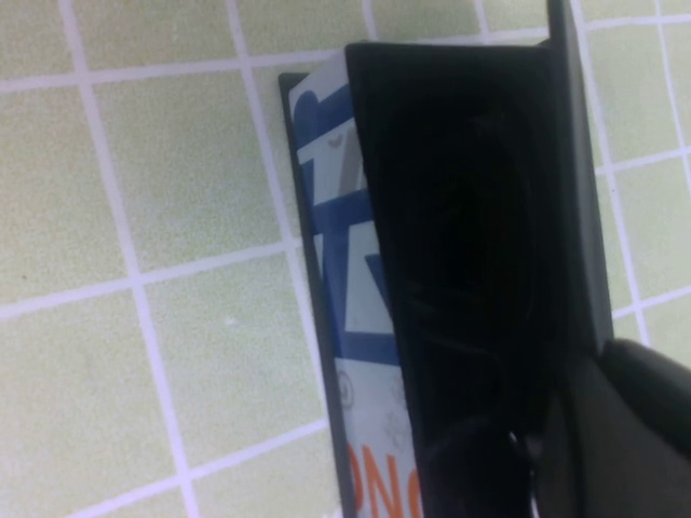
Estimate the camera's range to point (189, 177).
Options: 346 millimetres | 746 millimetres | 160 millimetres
160 millimetres
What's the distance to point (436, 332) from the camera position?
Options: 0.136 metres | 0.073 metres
0.136 metres
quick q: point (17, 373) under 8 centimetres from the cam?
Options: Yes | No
No
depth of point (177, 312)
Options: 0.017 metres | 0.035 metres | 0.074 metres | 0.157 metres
0.157 metres
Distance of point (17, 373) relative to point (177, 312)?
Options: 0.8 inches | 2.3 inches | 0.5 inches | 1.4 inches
1.4 inches
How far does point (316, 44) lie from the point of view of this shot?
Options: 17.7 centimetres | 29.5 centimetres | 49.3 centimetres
17.7 centimetres
